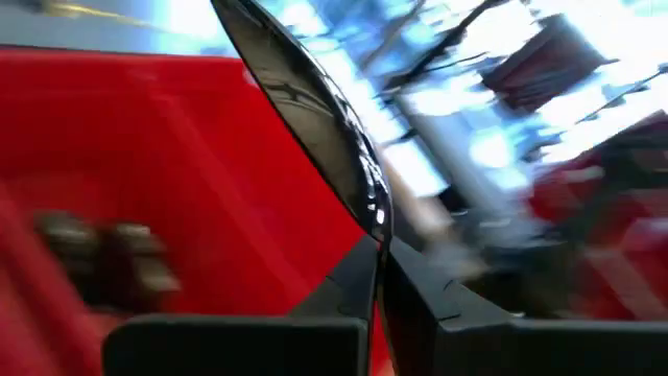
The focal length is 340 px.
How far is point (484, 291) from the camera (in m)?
0.45
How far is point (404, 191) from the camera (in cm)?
55.7
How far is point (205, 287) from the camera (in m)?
0.22
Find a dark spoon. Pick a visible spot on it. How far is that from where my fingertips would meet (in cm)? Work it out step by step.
Where the fingertips would meet: pixel (368, 250), depth ≈ 11.0 cm
Dark spoon: pixel (314, 116), depth ≈ 9.4 cm
Ahead = object depth - fingertip depth = 9.4 - 11.0 = -1.6 cm
Right of the fingertips ≈ -1.6 cm
Down from the fingertips ≈ -4.0 cm
Total distance = √(ahead² + right² + down²) = √((-1.6)² + (-1.6)² + (-4.0)²) = 4.6 cm
